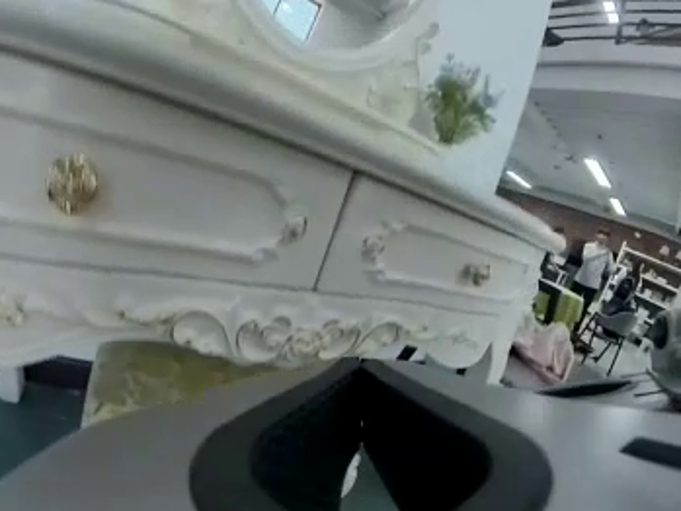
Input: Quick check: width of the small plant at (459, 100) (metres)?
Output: 0.159 m
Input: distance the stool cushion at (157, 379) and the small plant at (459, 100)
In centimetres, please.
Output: 78.6 cm
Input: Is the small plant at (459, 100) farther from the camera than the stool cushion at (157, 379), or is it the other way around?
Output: the small plant
